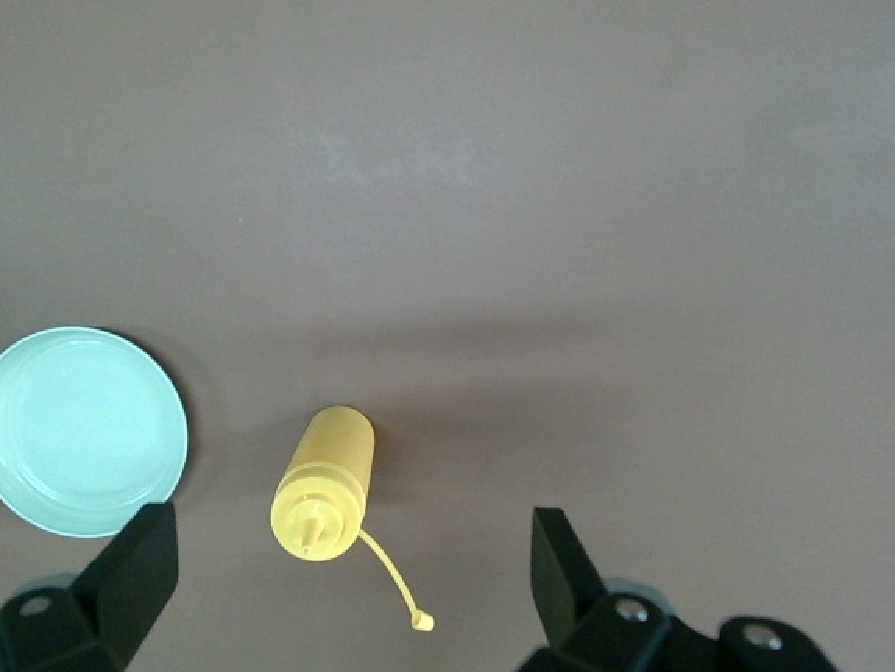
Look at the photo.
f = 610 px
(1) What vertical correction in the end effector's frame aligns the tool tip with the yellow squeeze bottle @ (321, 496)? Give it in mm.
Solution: 97 down
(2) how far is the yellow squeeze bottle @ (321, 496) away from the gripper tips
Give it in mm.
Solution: 249
